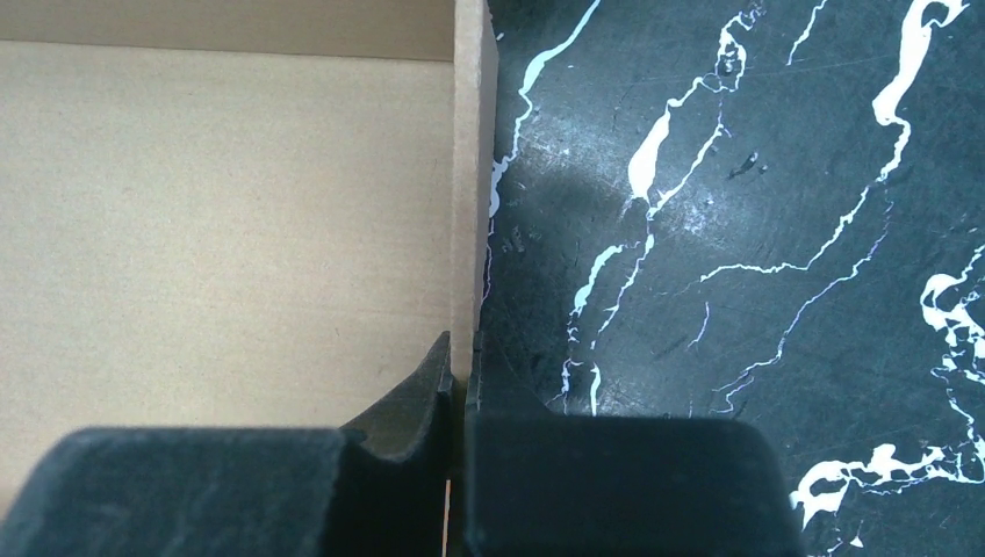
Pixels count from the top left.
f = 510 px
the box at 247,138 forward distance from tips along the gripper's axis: 0.061 m
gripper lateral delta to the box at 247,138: 0.072 m to the left
